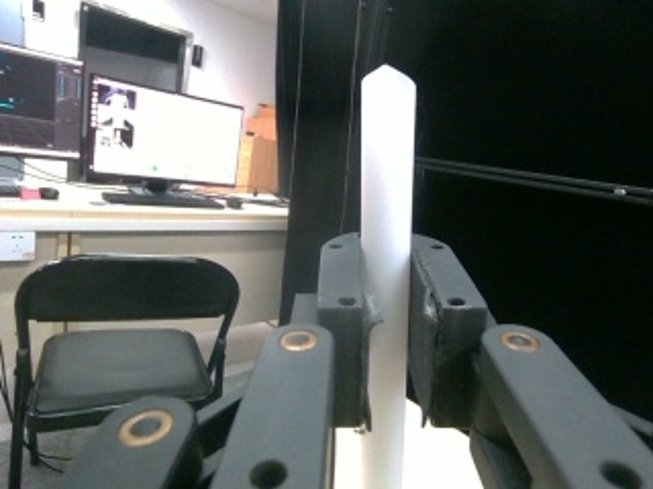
How far is the strip seen at 386,255 from where the picture was taken? Measure in centimetres.
Answer: 10cm
Depth reading at the spot at 633,19? Measure in centimetres.
Answer: 102cm
I'm trying to figure out if the spot at 182,39 or the spot at 643,104 is closer to the camera. Which?
Answer: The spot at 643,104
Tell me the distance between the camera and the spot at 190,329. Measure in centimetres.
Answer: 172cm
